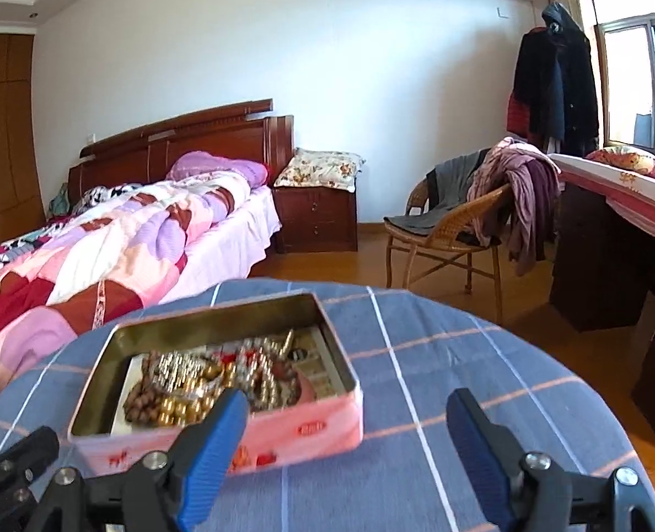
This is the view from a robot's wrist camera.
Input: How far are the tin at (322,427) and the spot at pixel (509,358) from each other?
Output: Approx. 17 cm
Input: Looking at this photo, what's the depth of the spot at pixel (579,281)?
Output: Approx. 119 cm
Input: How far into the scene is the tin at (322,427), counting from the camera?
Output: Approx. 18 cm
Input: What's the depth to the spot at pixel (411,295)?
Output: Approx. 36 cm
